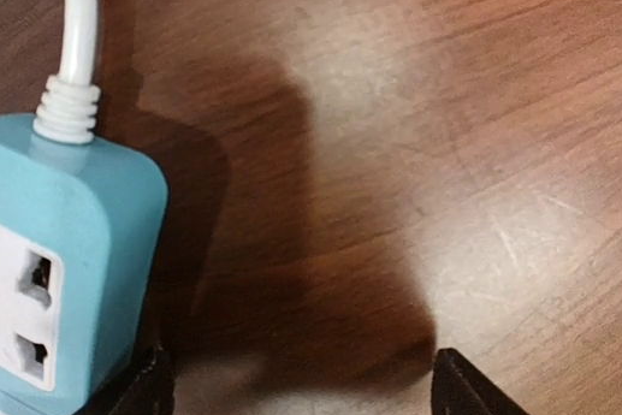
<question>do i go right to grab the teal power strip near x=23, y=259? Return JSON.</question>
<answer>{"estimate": false}</answer>
